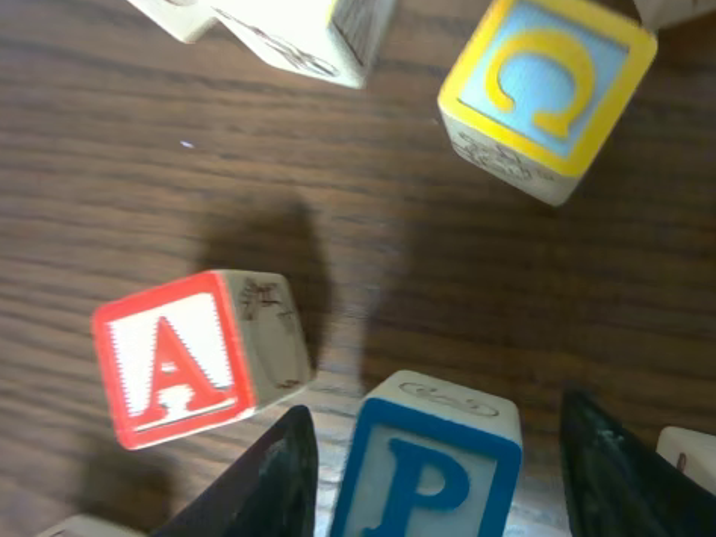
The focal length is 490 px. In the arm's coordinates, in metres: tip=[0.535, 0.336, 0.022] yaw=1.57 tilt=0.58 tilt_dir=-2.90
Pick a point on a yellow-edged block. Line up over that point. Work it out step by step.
Yellow-edged block: pixel (557, 55)
Where the gripper would land: (422, 442)
Gap right in the picture ~ 0.026 m
Gap up in the picture ~ 0.070 m
Picture right, in the arm's axes = (cos(yaw), sin(yaw)) = (cos(1.57), sin(1.57)) = (0.001, 1.000)
Picture up, in the arm's axes = (-sin(yaw), cos(yaw)) = (-1.000, 0.001)
Move = gap right * picture right + gap up * picture up = 0.026 * (0.001, 1.000) + 0.070 * (-1.000, 0.001) = (-0.070, 0.026) m
New position = tip + move = (0.535, 0.336) + (-0.070, 0.026) = (0.465, 0.362) m
Length of the move = sqrt((-0.070)**2 + 0.026**2) = 0.075 m
Lined up before the move (within 0.02 m)? 0.075 >= 0.02, so no
